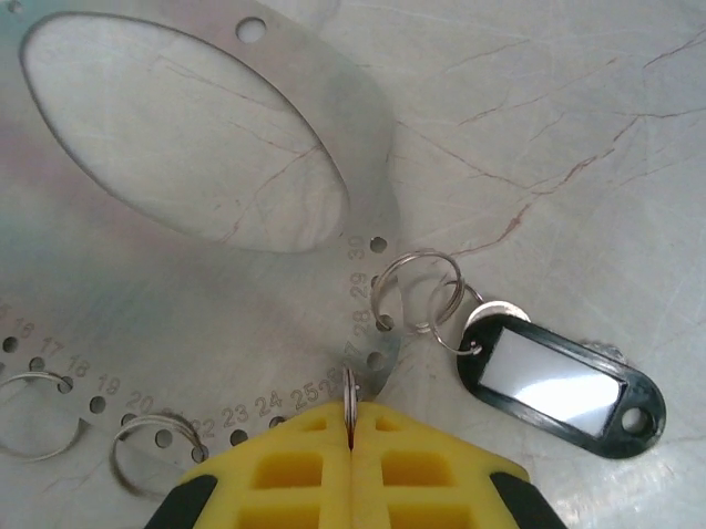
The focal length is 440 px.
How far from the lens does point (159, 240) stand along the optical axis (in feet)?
0.383

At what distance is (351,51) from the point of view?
125 mm

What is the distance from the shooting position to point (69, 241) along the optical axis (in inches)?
4.65

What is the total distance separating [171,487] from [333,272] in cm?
6.6

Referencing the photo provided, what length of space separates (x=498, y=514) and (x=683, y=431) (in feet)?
0.247

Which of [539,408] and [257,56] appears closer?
[539,408]

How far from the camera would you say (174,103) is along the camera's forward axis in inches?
4.90

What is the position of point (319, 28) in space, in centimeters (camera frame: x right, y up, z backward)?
(-1.0, 6.9, -12.7)

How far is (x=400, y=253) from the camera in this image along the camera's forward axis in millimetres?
113

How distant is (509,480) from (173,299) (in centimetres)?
8.9

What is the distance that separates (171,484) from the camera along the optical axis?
0.105m

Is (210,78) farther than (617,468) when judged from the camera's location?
Yes

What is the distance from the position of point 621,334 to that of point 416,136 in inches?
2.84

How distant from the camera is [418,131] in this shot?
0.391 ft

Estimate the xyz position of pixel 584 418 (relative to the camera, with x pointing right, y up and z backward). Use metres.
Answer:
(0.054, -0.036, -0.102)

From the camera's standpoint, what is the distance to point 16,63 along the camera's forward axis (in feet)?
0.425

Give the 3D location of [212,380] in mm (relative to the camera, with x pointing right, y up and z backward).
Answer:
(-36, -29, -109)

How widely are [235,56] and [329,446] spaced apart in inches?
4.33

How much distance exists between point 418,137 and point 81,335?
104 mm

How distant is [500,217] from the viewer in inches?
4.46

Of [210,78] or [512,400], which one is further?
[210,78]
